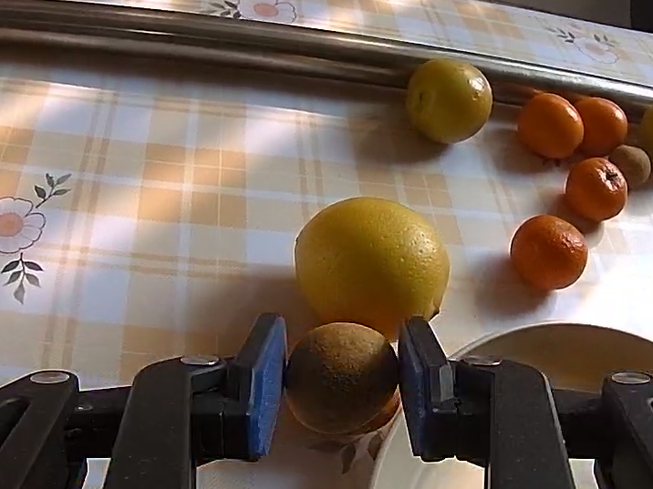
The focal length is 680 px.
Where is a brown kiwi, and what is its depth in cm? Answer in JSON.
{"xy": [344, 378], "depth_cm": 13.3}
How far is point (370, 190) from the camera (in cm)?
34.1
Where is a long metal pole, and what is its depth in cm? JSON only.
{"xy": [77, 27], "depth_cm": 34.8}
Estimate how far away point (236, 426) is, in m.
0.099
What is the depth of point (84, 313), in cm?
25.2
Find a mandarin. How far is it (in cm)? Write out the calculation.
Pixel: (549, 252)
Edges: (520, 281), (575, 226)
Span in the image = sqrt((575 - 520)**2 + (281 - 226)**2) = 78 px
Actual span ~ 3.7 cm
Distance = focal length * actual span / span in the image = 680 * 3.7 / 78 = 32.3 cm
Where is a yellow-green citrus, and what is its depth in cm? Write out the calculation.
Pixel: (449, 100)
Edges: (428, 140), (467, 63)
Span in the image = sqrt((467 - 428)**2 + (140 - 63)**2) = 86 px
Actual span ~ 4.7 cm
Distance = focal length * actual span / span in the image = 680 * 4.7 / 86 = 37.2 cm
